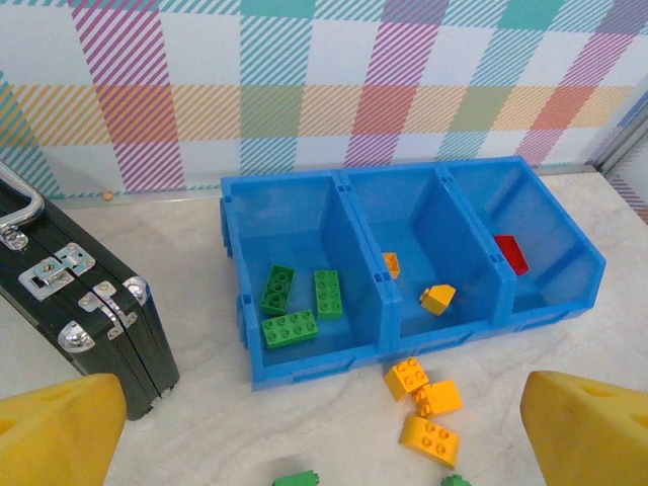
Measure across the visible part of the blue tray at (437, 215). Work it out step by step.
Actual size ≈ 24.6 cm
Edge pixels: (398, 166), (431, 350)
Apparent size = sqrt((431 - 398)^2 + (350 - 166)^2) = 187 px
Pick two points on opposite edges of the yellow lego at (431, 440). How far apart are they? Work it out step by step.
Actual size ≈ 3.3 cm
Edge pixels: (424, 455), (438, 426)
Apparent size = sqrt((438 - 424)^2 + (455 - 426)^2) = 32 px
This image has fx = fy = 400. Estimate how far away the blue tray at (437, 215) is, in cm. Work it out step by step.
Distance = focal length * actual size / apparent size = 400 * 24.6 / 187 = 52.6 cm
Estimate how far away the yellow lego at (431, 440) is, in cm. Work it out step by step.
Distance = focal length * actual size / apparent size = 400 * 3.3 / 32 = 41.2 cm
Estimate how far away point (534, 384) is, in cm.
8.9
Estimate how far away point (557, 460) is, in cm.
8.1
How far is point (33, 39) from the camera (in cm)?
42.2
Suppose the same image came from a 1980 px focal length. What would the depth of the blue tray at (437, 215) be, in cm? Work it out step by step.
Distance = focal length * actual size / apparent size = 1980 * 24.6 / 187 = 260.5 cm
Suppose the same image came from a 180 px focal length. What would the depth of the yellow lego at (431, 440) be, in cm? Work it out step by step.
Distance = focal length * actual size / apparent size = 180 * 3.3 / 32 = 18.6 cm
